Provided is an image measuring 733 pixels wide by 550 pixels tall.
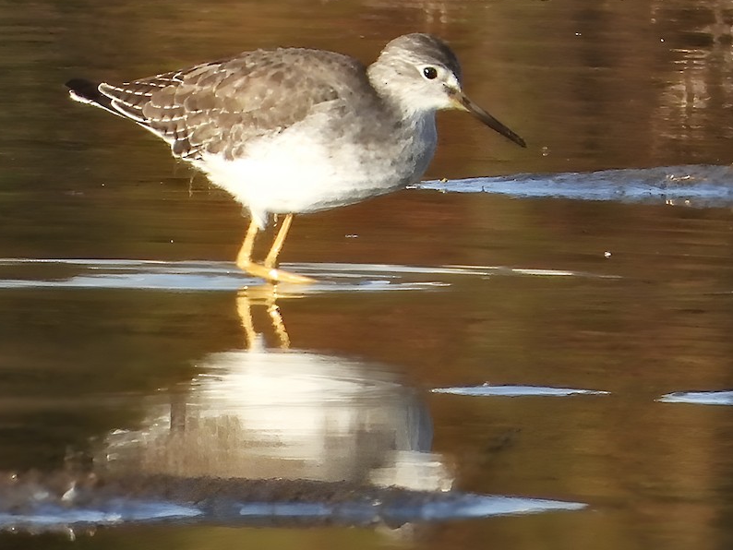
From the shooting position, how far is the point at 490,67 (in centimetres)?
1879

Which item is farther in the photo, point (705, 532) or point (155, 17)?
point (155, 17)

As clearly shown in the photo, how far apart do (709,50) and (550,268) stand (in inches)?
360

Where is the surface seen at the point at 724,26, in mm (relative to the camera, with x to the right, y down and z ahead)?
(3047, -2119, 21732)

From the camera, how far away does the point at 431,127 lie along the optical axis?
11.5 metres

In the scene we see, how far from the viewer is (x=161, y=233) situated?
41.0ft

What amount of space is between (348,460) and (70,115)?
8.81 m

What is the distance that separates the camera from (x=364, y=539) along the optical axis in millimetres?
7026

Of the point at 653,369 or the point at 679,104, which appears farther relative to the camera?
the point at 679,104

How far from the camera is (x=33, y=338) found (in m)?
9.85

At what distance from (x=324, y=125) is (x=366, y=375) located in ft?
7.12

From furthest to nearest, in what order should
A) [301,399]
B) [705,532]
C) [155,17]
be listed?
[155,17]
[301,399]
[705,532]

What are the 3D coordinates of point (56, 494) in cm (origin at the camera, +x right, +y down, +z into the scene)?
(-89, 63, 741)

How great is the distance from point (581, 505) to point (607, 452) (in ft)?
2.26

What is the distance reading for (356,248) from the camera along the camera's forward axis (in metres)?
12.3

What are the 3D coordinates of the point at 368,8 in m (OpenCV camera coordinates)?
(0.02, -2.29, 22.00)

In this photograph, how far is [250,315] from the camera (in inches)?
418

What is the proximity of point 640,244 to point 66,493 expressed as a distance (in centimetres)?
544

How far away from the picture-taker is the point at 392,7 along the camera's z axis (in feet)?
72.6

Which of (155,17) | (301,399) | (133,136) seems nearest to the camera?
(301,399)

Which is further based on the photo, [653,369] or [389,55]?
[389,55]

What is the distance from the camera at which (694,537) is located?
7186mm

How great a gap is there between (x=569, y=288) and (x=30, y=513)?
4303 millimetres
